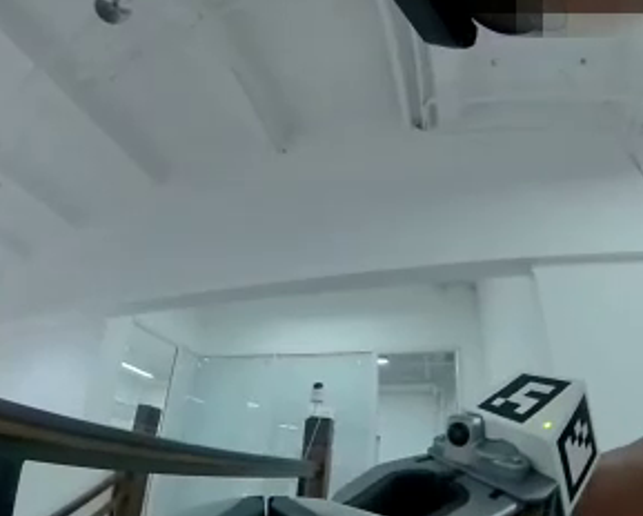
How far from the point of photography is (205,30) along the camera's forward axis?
2.46 meters

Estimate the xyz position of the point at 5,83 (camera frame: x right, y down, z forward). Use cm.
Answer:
(-306.1, -202.1, 249.4)

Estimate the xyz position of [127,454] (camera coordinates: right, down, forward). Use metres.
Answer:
(-0.371, 0.370, 0.502)

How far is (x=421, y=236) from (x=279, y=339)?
9.684 ft

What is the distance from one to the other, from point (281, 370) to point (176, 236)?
94.47 inches

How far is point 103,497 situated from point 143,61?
146.78 inches

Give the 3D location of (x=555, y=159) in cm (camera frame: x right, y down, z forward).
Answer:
(188.0, -86.2, 255.7)

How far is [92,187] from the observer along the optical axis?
378.3 centimetres

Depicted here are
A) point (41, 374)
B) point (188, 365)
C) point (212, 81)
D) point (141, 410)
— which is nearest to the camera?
point (141, 410)

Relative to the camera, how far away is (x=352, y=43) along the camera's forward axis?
2.69 metres

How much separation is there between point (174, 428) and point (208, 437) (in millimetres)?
529

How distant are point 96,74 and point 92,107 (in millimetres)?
407

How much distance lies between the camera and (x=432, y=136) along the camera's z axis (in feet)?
9.86

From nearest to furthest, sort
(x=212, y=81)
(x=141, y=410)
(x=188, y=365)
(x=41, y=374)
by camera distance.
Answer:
1. (x=141, y=410)
2. (x=212, y=81)
3. (x=41, y=374)
4. (x=188, y=365)

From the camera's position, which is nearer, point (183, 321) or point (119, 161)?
point (119, 161)

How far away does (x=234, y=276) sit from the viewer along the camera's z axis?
2.78 metres

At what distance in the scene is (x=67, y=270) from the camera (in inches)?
148.29

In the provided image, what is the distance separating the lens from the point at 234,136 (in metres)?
3.47

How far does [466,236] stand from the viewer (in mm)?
2377

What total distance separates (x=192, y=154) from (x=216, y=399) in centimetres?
341.0

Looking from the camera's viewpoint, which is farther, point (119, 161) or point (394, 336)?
point (394, 336)

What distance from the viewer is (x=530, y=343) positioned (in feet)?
7.82

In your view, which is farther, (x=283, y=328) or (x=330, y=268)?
(x=283, y=328)
